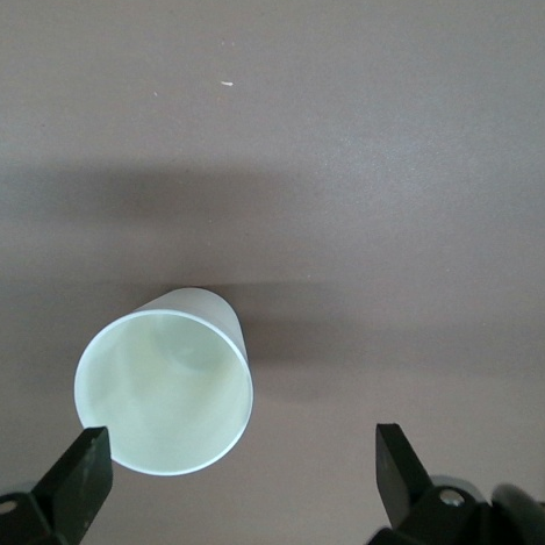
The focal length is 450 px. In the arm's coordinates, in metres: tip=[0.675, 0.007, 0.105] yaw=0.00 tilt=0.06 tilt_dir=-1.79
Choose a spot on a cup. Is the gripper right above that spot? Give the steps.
Cup: at (162, 377)
Spot straight below the gripper: (248, 387)
Gap right in the image ≈ -0.053 m
Gap up in the image ≈ -0.018 m, after correcting for the viewing angle (in raw pixels, the point is above the landing spot)
Image right, in the arm's axes = (cos(yaw), sin(yaw)) = (cos(0.00), sin(0.00)) = (1.000, 0.000)
Image up, in the arm's axes = (-sin(yaw), cos(yaw)) = (0.000, 1.000)
Move = gap right × image right + gap up × image up = -0.053 × (1.000, 0.000) + (-0.018) × (0.000, 1.000) = (-0.053, -0.018) m
New position = tip + move = (0.675, 0.007) + (-0.053, -0.018) = (0.622, -0.011) m
Distance to move = √((-0.053)² + (-0.018)²) = 0.056 m
Lined up (within 0.02 m)? 0.056 ≥ 0.02, so no
